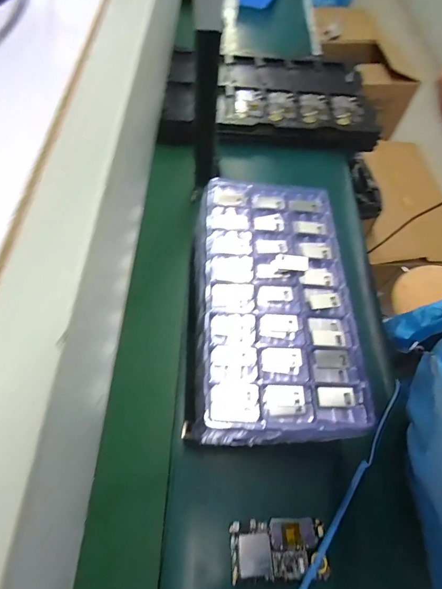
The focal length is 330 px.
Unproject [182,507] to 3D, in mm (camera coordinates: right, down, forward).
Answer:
(-62, 337, 537)

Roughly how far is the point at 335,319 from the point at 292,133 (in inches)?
21.41

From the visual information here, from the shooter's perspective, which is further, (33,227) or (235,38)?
(235,38)

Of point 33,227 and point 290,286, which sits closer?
point 33,227

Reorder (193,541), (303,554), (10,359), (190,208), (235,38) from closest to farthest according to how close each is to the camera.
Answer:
(10,359)
(303,554)
(193,541)
(190,208)
(235,38)

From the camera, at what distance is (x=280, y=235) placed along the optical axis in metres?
0.53

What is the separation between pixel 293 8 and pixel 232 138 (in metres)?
0.89

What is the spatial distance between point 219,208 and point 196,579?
0.52 meters

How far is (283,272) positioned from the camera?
19.52 inches

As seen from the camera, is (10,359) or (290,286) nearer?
(10,359)

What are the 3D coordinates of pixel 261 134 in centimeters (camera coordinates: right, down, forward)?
(9.8, -38.5, 79.7)

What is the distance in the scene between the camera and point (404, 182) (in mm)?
1265

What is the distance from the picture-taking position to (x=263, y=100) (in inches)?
33.63

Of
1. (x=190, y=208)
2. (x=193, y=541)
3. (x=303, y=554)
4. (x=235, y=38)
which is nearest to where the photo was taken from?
(x=303, y=554)

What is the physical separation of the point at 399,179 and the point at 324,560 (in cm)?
125.0

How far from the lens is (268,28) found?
1.29 m

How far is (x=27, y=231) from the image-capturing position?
107mm

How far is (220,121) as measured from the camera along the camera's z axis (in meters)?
0.77

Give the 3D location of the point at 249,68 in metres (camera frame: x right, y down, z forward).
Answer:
(0.079, -0.635, 0.928)

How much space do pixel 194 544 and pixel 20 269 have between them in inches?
21.91

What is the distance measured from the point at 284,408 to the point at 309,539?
0.650 feet

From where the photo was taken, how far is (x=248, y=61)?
0.93 metres

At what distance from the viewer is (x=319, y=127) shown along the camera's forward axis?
0.81 meters
